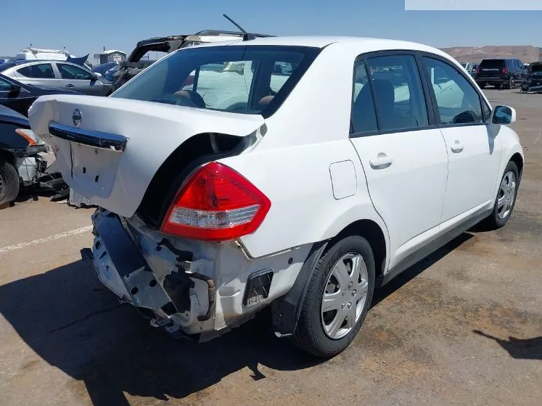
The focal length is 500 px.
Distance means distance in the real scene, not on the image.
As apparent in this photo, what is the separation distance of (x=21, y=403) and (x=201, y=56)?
2.38 metres

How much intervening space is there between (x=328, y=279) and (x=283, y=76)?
3.89ft

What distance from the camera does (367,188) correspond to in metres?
2.90

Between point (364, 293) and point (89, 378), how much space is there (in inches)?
67.5

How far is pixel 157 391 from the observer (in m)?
2.76

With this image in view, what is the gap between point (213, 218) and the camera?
7.36ft

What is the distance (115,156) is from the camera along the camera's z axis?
8.16ft

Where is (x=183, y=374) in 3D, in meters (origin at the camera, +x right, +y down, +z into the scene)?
(-0.51, 0.99, 2.90)

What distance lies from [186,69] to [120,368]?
196 cm

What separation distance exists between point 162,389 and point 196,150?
1.34 metres

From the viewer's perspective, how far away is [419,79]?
3.64m

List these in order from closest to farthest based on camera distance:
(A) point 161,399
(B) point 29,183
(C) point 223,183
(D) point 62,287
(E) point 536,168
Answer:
(C) point 223,183
(A) point 161,399
(D) point 62,287
(B) point 29,183
(E) point 536,168

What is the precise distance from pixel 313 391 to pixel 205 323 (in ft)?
2.57

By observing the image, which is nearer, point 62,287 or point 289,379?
point 289,379

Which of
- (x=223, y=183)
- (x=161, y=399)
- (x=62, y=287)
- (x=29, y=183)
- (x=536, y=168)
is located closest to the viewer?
(x=223, y=183)

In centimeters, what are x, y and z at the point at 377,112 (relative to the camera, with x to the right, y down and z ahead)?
(67, -57, 316)

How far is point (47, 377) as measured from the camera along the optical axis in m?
2.87

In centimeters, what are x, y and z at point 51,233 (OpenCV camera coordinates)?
(-227, 32, 517)

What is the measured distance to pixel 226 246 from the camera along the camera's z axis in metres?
2.30

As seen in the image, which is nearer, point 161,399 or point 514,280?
point 161,399

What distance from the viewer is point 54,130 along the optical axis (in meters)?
2.88

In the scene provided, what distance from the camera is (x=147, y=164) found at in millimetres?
2311

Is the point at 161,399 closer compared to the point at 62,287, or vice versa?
the point at 161,399
